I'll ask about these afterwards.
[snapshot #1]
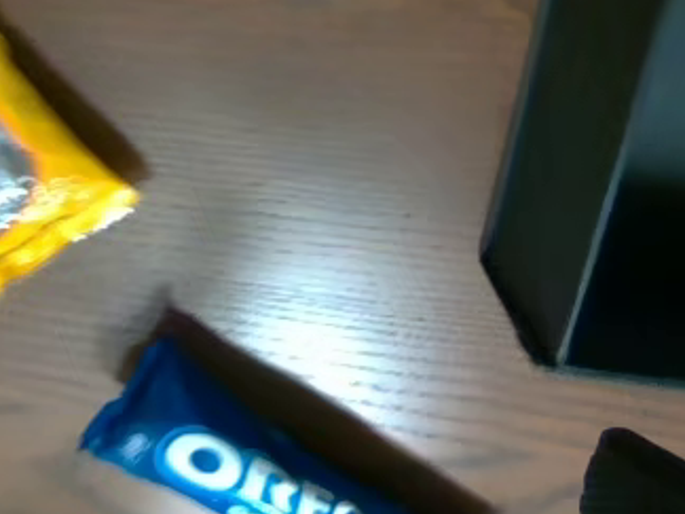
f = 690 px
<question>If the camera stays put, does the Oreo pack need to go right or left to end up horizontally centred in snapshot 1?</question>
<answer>Right</answer>
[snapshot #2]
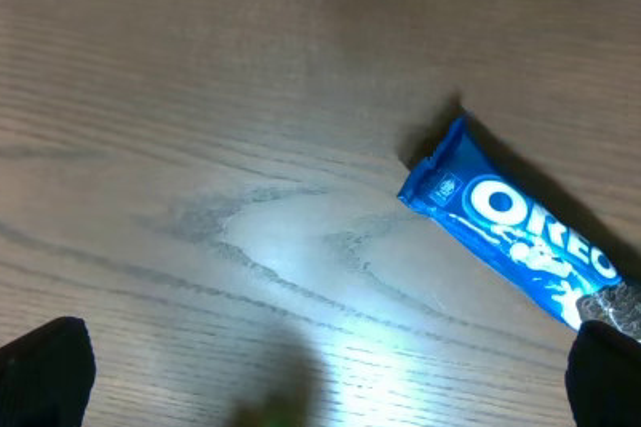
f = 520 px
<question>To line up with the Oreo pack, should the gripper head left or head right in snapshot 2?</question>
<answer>Right</answer>
